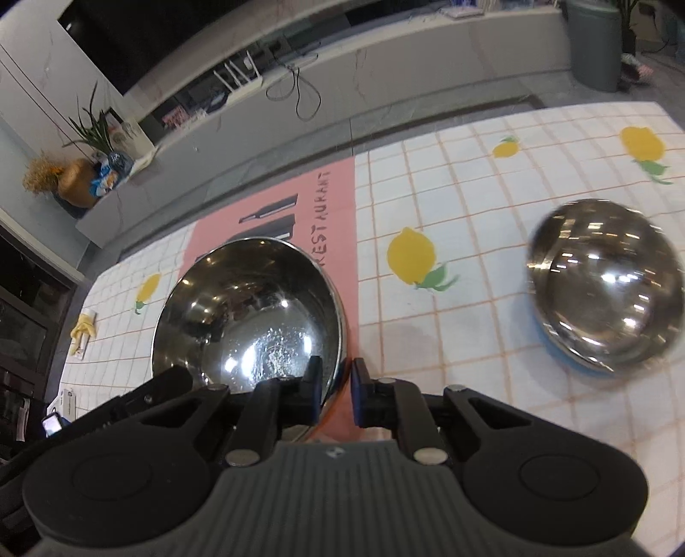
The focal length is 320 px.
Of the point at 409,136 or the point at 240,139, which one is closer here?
the point at 409,136

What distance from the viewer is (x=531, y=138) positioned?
300 millimetres

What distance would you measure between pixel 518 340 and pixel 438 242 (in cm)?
11.9

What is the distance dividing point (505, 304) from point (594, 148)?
24.2cm

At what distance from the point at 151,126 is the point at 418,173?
1779 millimetres

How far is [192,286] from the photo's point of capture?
0.176 metres

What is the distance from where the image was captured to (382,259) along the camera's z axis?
0.994 ft

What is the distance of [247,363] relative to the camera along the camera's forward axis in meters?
0.181

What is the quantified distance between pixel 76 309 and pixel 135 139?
3.974 ft

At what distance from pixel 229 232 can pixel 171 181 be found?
1.350 metres

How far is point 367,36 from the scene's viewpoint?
3.354 ft

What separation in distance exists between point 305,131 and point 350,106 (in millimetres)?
225

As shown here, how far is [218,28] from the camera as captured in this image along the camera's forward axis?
1012mm

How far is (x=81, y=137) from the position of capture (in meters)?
1.287

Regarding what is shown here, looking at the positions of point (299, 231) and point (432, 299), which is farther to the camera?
point (299, 231)

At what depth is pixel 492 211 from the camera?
0.277 meters

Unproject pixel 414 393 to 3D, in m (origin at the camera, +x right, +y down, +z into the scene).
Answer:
(0.022, 0.030, 0.089)

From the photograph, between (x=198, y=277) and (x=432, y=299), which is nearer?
(x=198, y=277)

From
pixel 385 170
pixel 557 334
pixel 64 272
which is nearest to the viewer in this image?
pixel 557 334

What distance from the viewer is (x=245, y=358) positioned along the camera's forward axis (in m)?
0.182

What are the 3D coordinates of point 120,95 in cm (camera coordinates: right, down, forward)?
(-117.8, -104.9, 120.5)

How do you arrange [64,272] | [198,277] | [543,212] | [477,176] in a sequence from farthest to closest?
[64,272]
[477,176]
[543,212]
[198,277]

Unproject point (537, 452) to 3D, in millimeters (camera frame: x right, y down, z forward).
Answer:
(42, 34, 51)
